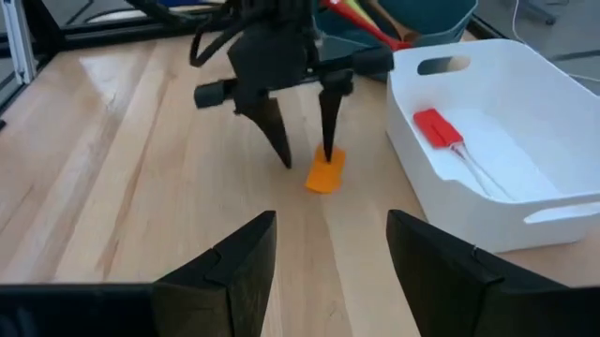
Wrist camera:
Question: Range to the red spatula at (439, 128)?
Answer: 12.7in.

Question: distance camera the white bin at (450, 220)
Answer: 8.5in.

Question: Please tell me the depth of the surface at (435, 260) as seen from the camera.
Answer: 2.9in.

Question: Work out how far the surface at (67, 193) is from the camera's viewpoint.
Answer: 12.4in.

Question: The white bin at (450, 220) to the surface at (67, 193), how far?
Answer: 14.4in.

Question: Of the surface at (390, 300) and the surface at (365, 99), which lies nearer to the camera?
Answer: The surface at (390, 300).

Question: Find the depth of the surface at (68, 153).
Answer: 14.2in.

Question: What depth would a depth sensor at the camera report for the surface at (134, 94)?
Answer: 17.3in.

